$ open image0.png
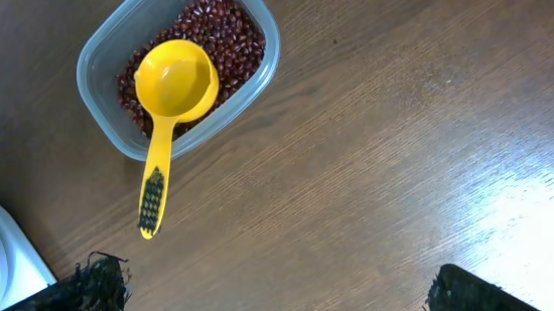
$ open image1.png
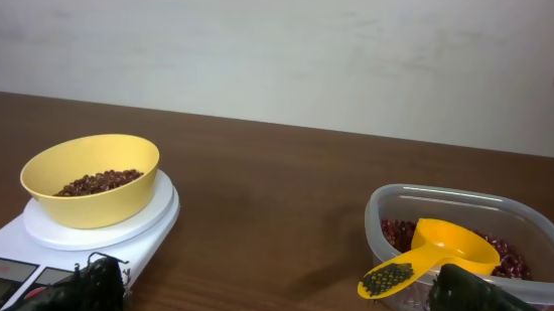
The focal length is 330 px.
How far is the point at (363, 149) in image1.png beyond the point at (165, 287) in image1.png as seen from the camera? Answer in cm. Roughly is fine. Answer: 26 cm
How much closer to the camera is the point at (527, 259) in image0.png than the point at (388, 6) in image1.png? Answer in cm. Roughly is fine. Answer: 23 cm
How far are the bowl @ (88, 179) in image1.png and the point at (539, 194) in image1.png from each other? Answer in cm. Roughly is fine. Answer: 59 cm
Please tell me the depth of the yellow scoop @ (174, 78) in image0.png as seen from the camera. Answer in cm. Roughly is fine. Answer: 27 cm
